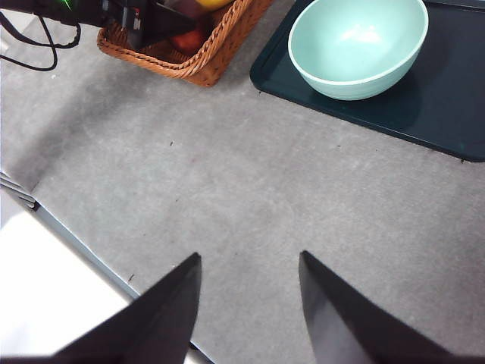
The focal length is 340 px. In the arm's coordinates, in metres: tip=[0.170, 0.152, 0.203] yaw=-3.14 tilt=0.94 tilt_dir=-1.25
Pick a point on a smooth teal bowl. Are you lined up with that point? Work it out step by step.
Smooth teal bowl: at (352, 48)
Going straight down, the gripper lands at: (339, 321)
Gap right in the image ≈ 0.049 m
Gap up in the image ≈ 0.268 m
Image right, in the arm's axes = (cos(yaw), sin(yaw)) = (cos(-3.14), sin(-3.14)) = (-1.000, -0.002)
Image up, in the arm's axes = (-sin(yaw), cos(yaw)) = (0.002, -1.000)
Move = gap right * image right + gap up * image up = 0.049 * (-1.000, -0.002) + 0.268 * (0.002, -1.000) = (-0.048, -0.268) m
Target = tip + move = (0.170, 0.152) + (-0.048, -0.268) = (0.122, -0.116) m
Distance to move = sqrt((-0.048)^2 + (-0.268)^2) = 0.272 m
Lined up (within 0.02 m)? 0.272 >= 0.02, so no
